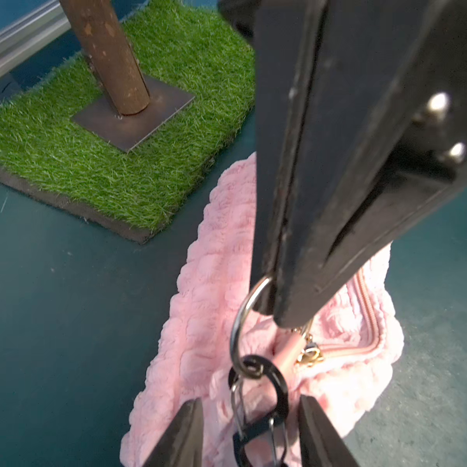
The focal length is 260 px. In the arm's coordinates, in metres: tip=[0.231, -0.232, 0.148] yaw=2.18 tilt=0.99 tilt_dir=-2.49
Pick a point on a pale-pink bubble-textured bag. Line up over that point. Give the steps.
Pale-pink bubble-textured bag: at (357, 334)
Going straight down, the gripper lands at: (251, 395)
Error right in the image ~ 0.046 m
Error up in the image ~ 0.023 m
Image right, in the arm's axes = (cos(yaw), sin(yaw)) = (cos(2.18), sin(2.18)) = (-0.572, 0.820)
Image up, in the arm's axes = (-sin(yaw), cos(yaw)) = (-0.820, -0.572)
Move = error right * image right + error up * image up = 0.046 * (-0.572, 0.820) + 0.023 * (-0.820, -0.572) = (-0.045, 0.025) m
Target = tip + move = (0.231, -0.232) + (-0.045, 0.025) = (0.186, -0.207) m
Distance to move = sqrt((-0.045)**2 + 0.025**2) = 0.051 m
Lined up before moving (within 0.02 m)? 0.051 >= 0.02, so no
